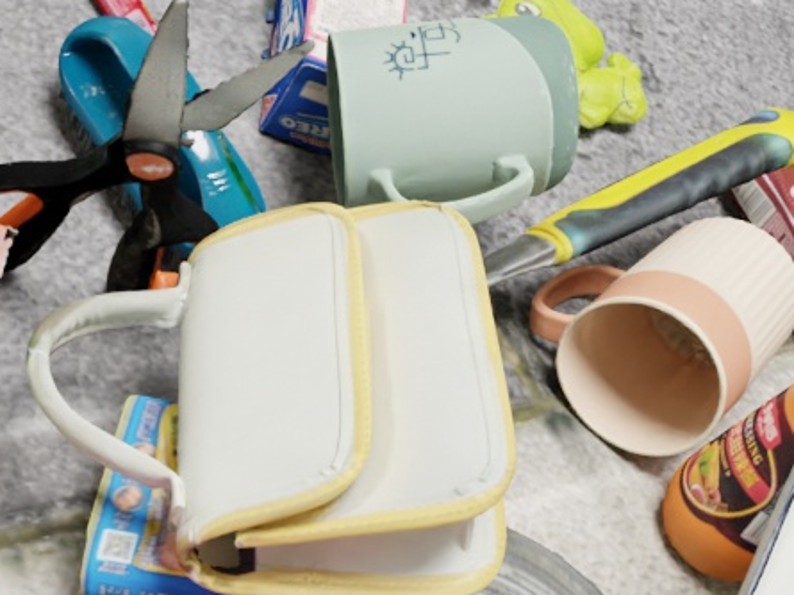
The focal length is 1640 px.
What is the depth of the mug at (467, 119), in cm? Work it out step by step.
Endpoints: (329, 119), (577, 119)
Real size ≈ 11.3 cm
Size in the image = 577 − 329 = 248 px
Distance from the camera = focal length × real size / size in the image = 1640 × 11.3 / 248 = 74.7 cm
